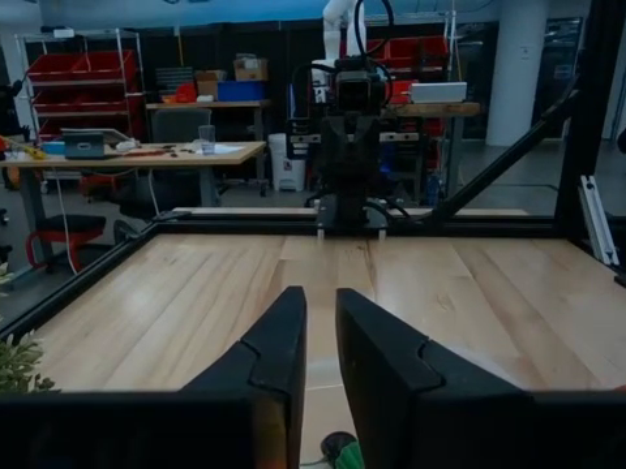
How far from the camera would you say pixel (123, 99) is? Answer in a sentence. Pixel (123, 99) is at a depth of 4.10 meters.
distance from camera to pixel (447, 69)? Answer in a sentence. From where the picture was taken, pixel (447, 69) is about 3.55 meters away.
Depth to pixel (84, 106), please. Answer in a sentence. The image puts pixel (84, 106) at a depth of 4.18 meters.
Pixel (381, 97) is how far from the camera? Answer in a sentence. From the viewpoint of this photo, pixel (381, 97) is 0.57 meters away.
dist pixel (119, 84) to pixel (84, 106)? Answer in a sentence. A string stretched from pixel (119, 84) to pixel (84, 106) would measure 0.44 meters.
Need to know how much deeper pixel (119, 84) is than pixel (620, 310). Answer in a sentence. The camera's distance to pixel (119, 84) is greater than its distance to pixel (620, 310) by 3.66 meters.
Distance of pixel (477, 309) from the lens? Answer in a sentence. From the viewpoint of this photo, pixel (477, 309) is 0.51 meters away.
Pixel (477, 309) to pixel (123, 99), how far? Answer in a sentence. The estimated distance from pixel (123, 99) to pixel (477, 309) is 4.40 meters.
